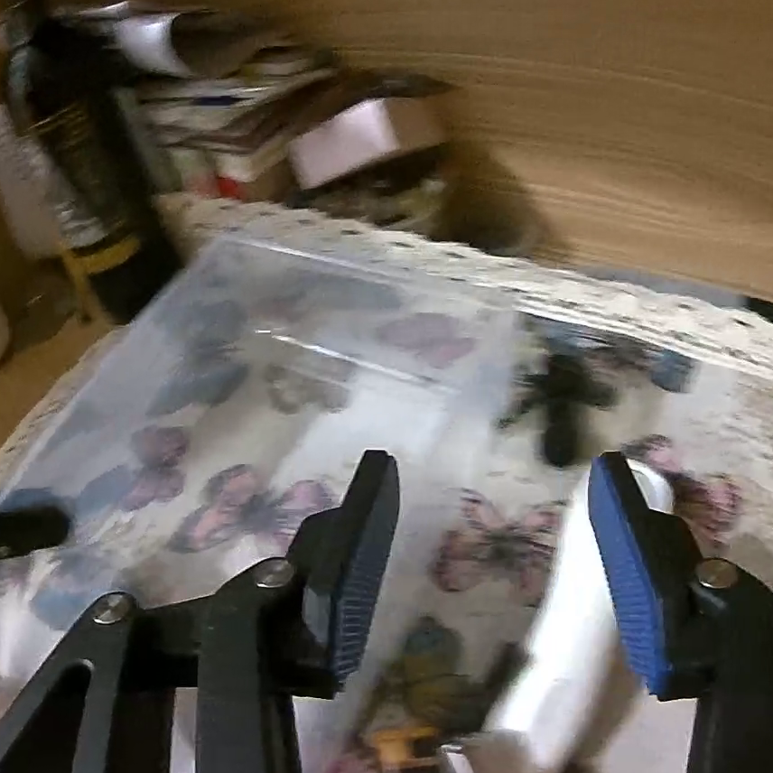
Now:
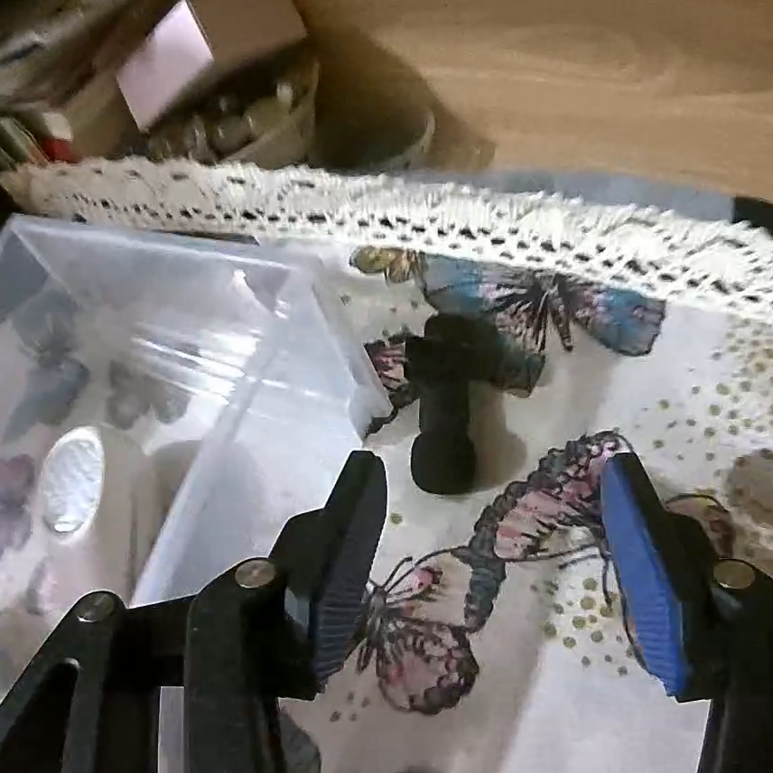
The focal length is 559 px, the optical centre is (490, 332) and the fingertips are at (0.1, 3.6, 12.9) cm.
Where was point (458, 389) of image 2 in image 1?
[561, 404]
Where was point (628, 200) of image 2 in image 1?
[675, 292]
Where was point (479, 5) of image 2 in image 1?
[581, 146]
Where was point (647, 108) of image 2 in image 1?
[689, 230]
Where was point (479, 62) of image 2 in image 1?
[571, 185]
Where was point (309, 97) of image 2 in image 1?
[448, 192]
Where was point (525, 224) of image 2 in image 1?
[604, 301]
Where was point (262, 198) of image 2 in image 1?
[419, 260]
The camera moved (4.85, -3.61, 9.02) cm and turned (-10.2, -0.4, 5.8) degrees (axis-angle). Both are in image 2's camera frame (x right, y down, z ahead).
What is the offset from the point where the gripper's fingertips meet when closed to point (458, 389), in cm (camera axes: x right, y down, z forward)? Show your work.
Match in image 1: (561, 404)
Lens distortion: small
Without the rotation = (561, 404) rotated by (10.2, 0.4, -5.8) degrees = (566, 297)
Shift in x = 566 - 458 = 108 px
Pixels from centre = 566 - 490 = 76 px
Depth = (focal length * move right - pixels from centre * move ahead) / shift = (559 * 4.85 - 76 * 9.02) / 108 = (2711.15 - 685.52) / 108 = 2025.63 / 108 = 18.8 cm
Right of the camera = (x - centre x) * depth / focal length = (458 - 490) * 18.8 / 559 = -1.1 cm
Down from the camera = (y - centre y) * depth / focal length = (389 - 332) * 18.8 / 559 = 1.9 cm
Offset = (right, down, depth) - fingertips = (-1.1, 1.9, 18.8) - (0.1, 3.6, 12.9) = (-1.2, -1.7, 5.9) cm
Would the fingertips close on that exact spot? no
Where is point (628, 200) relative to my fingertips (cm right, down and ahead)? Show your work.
Match in image 1: (675, 292)
Lens distortion: too large to triangulate
Estimated depth ~ 20.6 cm
Right of the camera ~ 5.3 cm
Down from the camera ~ -5.1 cm
Offset = (right, down, depth) - fingertips = (5.3, -5.1, 20.6) - (0.1, 3.6, 12.9) = (5.2, -8.7, 7.7) cm
Would the fingertips close on that exact spot? no
